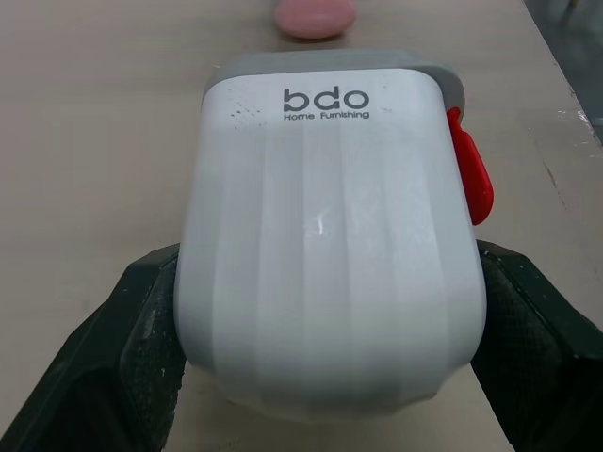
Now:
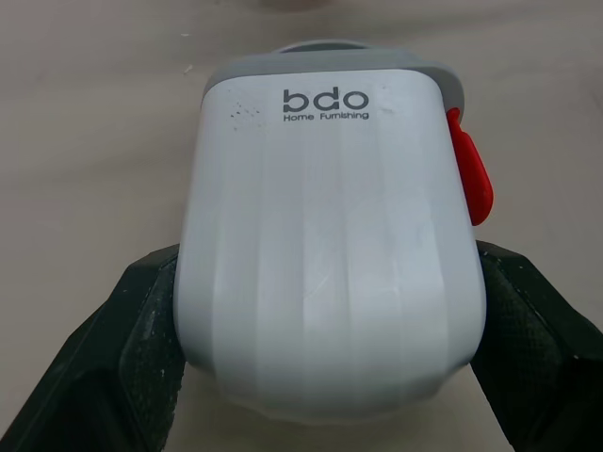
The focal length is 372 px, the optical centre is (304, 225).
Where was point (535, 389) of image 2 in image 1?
on the gripper
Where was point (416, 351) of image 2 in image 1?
moved
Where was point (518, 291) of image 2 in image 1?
on the gripper
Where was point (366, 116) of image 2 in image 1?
moved
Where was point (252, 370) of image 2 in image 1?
moved
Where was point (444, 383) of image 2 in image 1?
on the gripper
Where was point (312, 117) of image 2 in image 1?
moved
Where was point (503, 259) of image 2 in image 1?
on the gripper
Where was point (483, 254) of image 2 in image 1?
on the gripper
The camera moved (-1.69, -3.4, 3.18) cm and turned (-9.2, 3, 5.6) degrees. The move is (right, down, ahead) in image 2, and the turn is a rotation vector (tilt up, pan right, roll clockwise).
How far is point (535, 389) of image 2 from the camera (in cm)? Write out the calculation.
Same point in image 1: it moves with the camera, so can't triangulate
Estimated depth ≈ 6.3 cm
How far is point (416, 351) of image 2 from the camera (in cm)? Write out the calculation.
Same point in image 1: it moved, so can't triangulate
Estimated depth ≈ 6.0 cm
